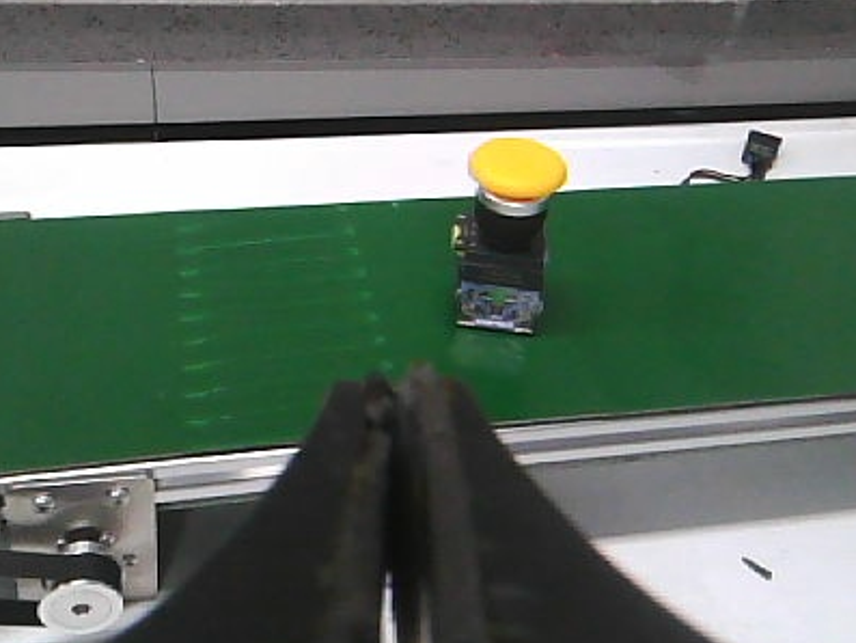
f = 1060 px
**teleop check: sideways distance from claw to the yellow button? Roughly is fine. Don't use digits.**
right five centimetres

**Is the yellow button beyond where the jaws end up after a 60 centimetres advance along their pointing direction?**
no

